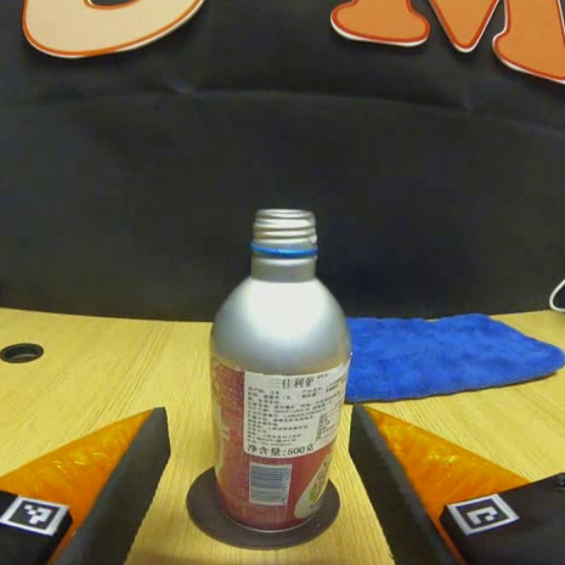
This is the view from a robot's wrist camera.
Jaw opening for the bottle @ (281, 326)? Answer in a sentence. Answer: The real width of the bottle @ (281, 326) is roughly 2.1in.
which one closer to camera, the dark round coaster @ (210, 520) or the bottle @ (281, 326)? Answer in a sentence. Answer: In the comparison between the dark round coaster @ (210, 520) and the bottle @ (281, 326), the closer to the camera is the bottle.
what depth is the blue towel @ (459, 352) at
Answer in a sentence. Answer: From where the picture was taken, the blue towel @ (459, 352) is about 13.7in away.
